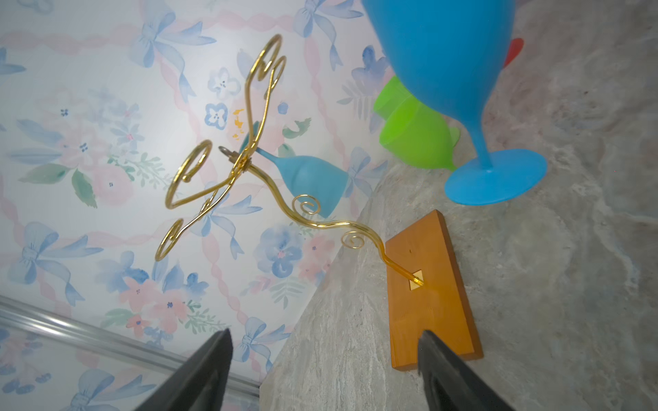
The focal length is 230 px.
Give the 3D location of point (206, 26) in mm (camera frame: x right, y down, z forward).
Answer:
(-279, -410, 548)

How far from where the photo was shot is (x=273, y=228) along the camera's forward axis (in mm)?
665

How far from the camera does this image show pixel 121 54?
525 mm

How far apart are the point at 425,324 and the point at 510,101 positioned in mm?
381

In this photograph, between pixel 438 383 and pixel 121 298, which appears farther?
pixel 121 298

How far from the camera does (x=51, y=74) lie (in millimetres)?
506

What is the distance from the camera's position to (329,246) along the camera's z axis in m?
0.71

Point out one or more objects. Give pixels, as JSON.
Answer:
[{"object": "bright blue wine glass", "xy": [440, 53]}, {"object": "pale blue wine glass", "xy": [310, 178]}]

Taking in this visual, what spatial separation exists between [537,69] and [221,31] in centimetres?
65.1

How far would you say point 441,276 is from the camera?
0.32m

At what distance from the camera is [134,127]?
55.3 cm

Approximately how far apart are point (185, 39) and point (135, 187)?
0.35 meters

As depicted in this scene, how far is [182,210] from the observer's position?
60.4cm

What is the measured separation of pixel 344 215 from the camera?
703 millimetres

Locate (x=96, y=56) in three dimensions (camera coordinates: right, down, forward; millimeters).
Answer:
(-508, -325, 517)

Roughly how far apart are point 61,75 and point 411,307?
0.84 meters

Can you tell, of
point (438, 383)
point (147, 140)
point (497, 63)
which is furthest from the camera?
point (147, 140)

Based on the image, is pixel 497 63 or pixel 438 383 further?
pixel 497 63
